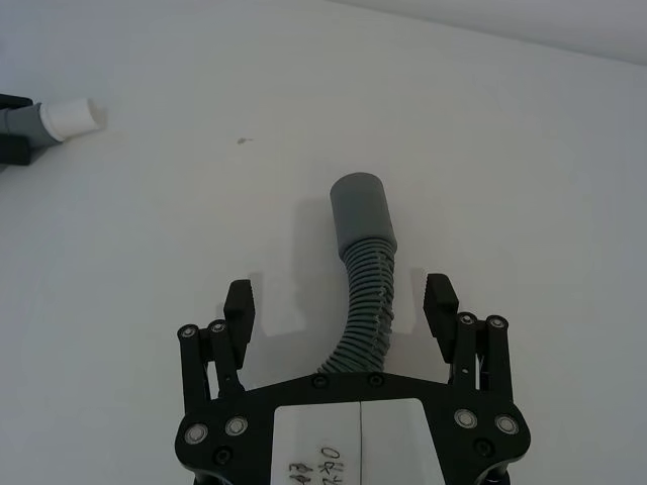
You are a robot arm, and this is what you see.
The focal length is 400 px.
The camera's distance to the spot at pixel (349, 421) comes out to 10.4 centimeters.
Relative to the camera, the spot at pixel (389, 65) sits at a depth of 25.2 centimeters.
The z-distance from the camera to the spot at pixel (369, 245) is 16.3 centimeters.
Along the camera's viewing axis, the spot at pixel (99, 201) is 21.8 centimeters out.
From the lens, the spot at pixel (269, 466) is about 9.4 centimeters away.
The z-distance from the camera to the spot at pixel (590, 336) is 17.0 centimeters.
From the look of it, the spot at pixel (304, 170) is 21.9 centimeters from the camera.
